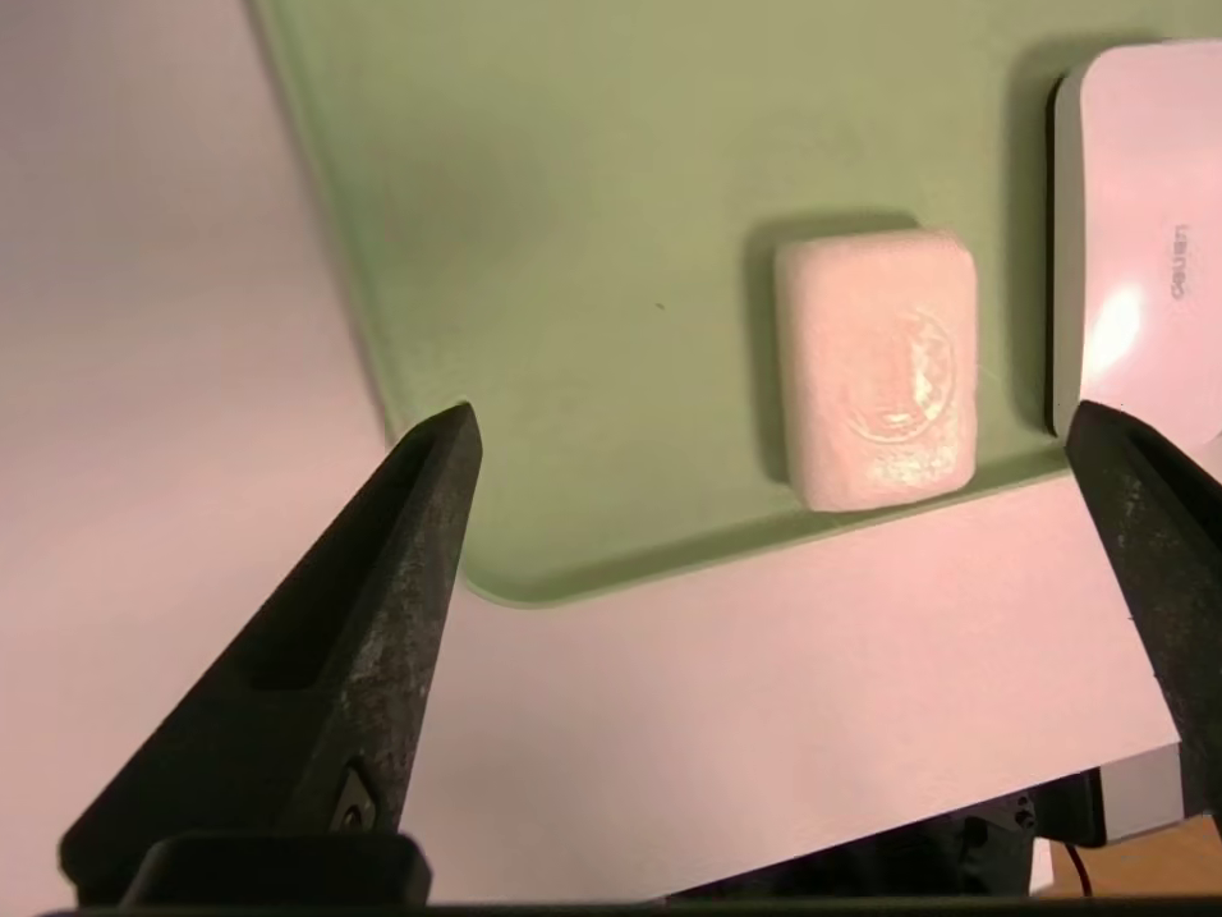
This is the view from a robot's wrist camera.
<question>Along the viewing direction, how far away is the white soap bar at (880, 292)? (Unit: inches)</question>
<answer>9.8 inches.</answer>
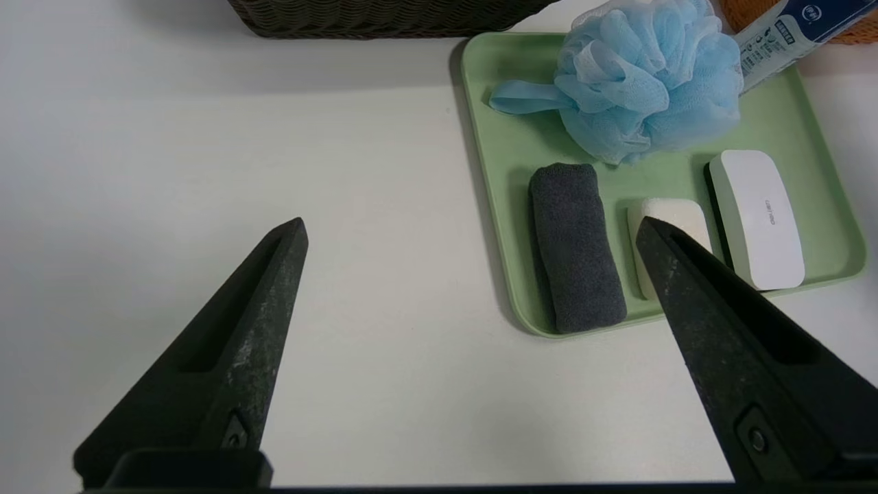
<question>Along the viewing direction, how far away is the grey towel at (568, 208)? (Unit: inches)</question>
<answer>12.9 inches.</answer>
